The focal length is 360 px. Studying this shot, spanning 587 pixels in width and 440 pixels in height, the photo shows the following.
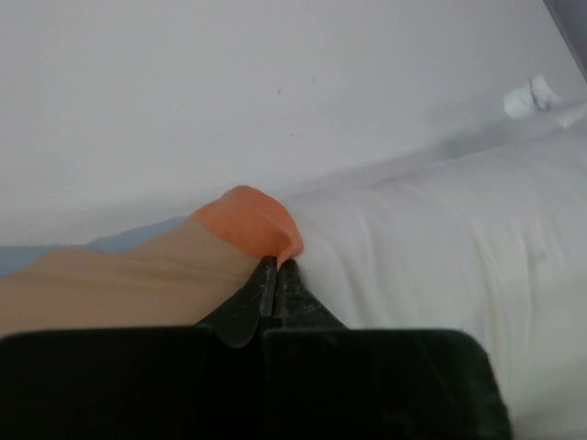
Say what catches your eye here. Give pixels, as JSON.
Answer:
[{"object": "pillow", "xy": [440, 248]}, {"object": "pillowcase", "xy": [240, 217]}]

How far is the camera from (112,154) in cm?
30.6

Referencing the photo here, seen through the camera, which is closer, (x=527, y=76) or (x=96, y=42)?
(x=96, y=42)

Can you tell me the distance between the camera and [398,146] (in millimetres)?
386

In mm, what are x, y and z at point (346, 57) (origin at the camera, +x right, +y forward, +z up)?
(55, 402, 182)

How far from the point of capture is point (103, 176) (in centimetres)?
30.0

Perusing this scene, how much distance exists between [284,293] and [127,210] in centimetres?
23.9

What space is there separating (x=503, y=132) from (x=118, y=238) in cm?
43.3

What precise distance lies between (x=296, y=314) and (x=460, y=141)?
15.35 inches

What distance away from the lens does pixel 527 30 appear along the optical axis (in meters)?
0.497

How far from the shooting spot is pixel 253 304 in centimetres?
9.4

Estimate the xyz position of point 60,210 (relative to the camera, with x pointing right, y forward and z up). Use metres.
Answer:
(-0.188, 0.284, 0.008)

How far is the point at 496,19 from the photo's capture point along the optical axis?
48.6 centimetres

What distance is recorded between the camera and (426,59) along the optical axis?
43.2 cm

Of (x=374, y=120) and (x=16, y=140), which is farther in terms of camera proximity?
(x=374, y=120)

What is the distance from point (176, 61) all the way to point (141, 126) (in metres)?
0.078

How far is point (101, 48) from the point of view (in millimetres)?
331

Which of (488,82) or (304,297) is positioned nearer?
(304,297)
